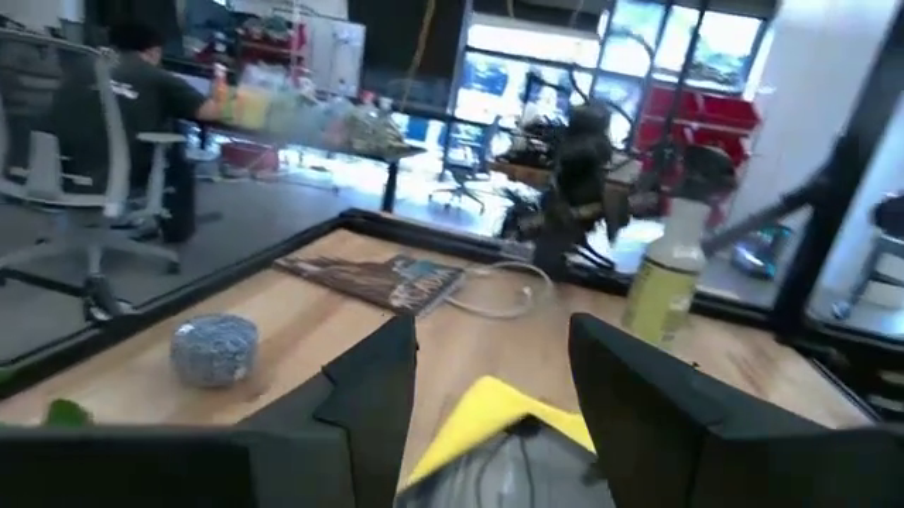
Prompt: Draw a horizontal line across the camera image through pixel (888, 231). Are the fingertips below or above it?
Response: below

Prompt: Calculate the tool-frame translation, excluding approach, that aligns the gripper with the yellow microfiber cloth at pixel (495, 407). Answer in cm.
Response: 2.1 cm to the right, 18.4 cm down

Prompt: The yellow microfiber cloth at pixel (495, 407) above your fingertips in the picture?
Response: no

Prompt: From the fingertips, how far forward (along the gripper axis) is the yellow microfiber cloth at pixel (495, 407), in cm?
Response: 21.1 cm

